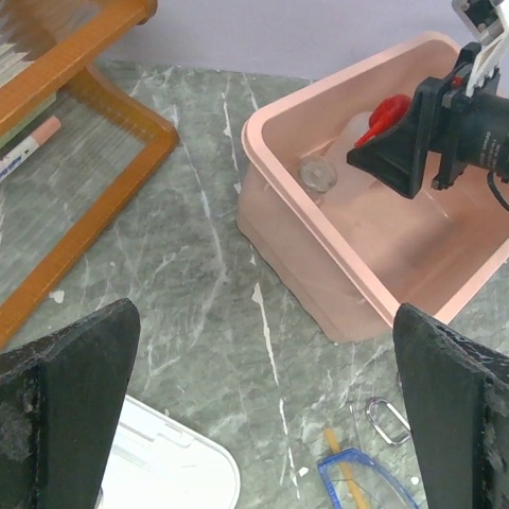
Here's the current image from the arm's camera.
is the robot's hand on the left or right of the pink plastic tub located at (388, 248) in this shot? Return JSON.
Answer: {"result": "left"}
quick depth q: does the white lid located at (170, 467) need to go farther from the cam or closer to the cam to get to the pink plastic tub located at (388, 248)? Return JSON.
Answer: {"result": "farther"}
To place the white lid located at (170, 467) at the pink plastic tub located at (388, 248), which direction across the image would it travel, left or right? Return JSON.
Answer: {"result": "right"}
